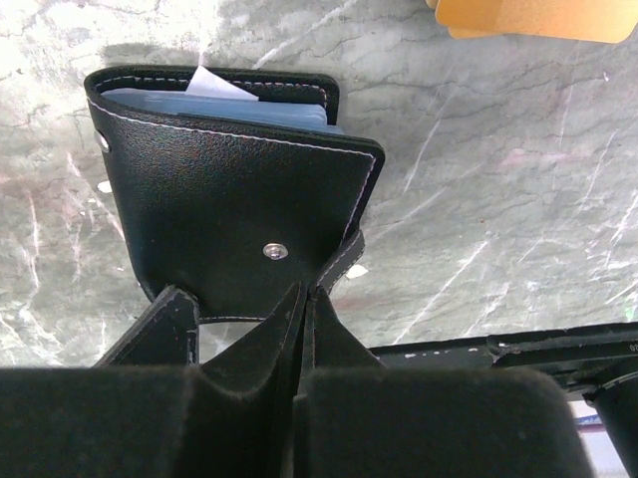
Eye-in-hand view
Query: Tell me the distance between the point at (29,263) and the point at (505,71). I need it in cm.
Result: 19.2 centimeters
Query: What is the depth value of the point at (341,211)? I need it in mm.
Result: 143 millimeters
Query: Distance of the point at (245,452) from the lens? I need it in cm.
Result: 5.3 centimeters
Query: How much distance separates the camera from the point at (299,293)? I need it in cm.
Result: 13.0 centimeters
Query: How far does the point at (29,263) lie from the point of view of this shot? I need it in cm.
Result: 17.8 centimeters
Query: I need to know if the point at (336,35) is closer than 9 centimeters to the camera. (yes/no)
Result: no
